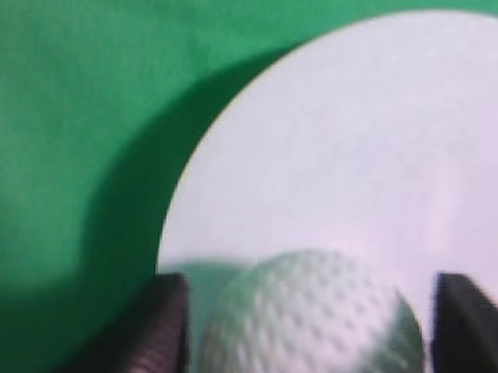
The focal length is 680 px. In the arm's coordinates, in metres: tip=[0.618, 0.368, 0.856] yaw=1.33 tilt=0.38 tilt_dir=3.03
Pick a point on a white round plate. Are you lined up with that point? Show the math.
White round plate: pixel (421, 143)
Spot straight below the gripper: (315, 326)
Offset right in the image ~ 0.023 m
Offset up in the image ~ 0.032 m
Image right, in the arm's axes = (cos(yaw), sin(yaw)) = (cos(1.33), sin(1.33)) = (0.238, 0.971)
Image up, in the arm's axes = (-sin(yaw), cos(yaw)) = (-0.971, 0.238)
Move = offset right * image right + offset up * image up = 0.023 * (0.238, 0.971) + 0.032 * (-0.971, 0.238) = (-0.026, 0.030) m
Target = tip + move = (0.618, 0.368) + (-0.026, 0.030) = (0.592, 0.398) m
Length of the move = sqrt((-0.026)**2 + 0.030**2) = 0.040 m
Lined up (within 0.02 m)? 0.040 >= 0.02, so no
